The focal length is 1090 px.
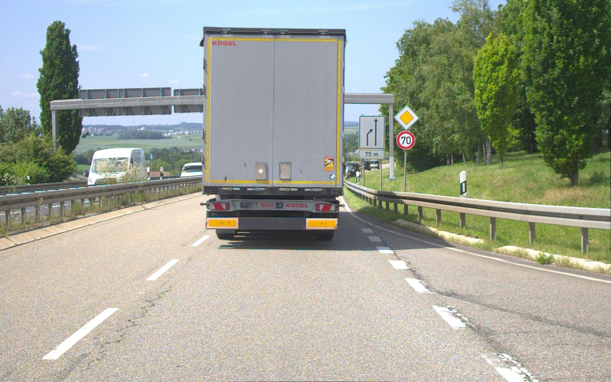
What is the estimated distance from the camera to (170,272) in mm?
15669

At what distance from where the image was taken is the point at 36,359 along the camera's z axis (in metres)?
8.61

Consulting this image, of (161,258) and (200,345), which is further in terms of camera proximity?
(161,258)

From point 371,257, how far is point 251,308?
713 cm

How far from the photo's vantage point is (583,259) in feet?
54.8

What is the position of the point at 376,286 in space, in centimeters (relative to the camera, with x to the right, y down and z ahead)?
(95, 128, 1424)

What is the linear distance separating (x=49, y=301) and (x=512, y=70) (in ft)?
138

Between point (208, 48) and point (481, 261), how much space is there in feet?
19.3

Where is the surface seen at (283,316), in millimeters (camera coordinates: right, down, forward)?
(-204, 1316, 11194)

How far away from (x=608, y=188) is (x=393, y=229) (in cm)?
833

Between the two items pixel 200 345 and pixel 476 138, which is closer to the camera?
pixel 200 345

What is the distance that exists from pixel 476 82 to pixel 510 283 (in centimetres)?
5063

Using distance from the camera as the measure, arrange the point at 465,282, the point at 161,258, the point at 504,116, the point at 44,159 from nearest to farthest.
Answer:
the point at 465,282, the point at 161,258, the point at 504,116, the point at 44,159

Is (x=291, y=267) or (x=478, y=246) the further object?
(x=478, y=246)

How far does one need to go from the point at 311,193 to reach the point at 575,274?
5.21 meters

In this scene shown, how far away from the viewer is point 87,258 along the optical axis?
18.0m

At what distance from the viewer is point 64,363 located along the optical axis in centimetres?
851

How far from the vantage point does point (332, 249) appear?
20.2 meters

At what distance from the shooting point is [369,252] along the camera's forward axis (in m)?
19.7

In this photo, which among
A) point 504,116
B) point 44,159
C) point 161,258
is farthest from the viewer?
point 44,159

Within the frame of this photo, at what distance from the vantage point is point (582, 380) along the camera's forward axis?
8017 millimetres

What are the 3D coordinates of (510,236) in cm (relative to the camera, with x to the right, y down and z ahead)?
(411, 98, 2162)

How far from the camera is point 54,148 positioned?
76625 millimetres
